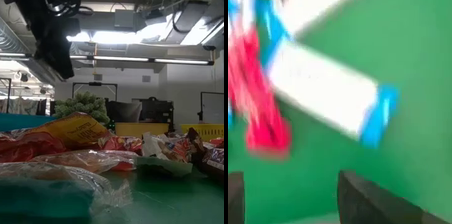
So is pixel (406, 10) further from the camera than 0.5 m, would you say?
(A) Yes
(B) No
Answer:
(B)
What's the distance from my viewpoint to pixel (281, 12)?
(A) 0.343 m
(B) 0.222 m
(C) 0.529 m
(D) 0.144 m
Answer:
(B)
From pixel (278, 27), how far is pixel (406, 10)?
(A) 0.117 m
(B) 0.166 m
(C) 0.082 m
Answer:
(C)
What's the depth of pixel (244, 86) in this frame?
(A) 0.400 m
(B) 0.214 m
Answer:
(B)
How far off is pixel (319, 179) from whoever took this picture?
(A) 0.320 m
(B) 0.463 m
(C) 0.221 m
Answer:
(C)
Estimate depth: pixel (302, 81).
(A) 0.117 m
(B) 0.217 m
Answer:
(B)
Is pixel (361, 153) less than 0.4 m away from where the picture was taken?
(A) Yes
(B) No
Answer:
(A)
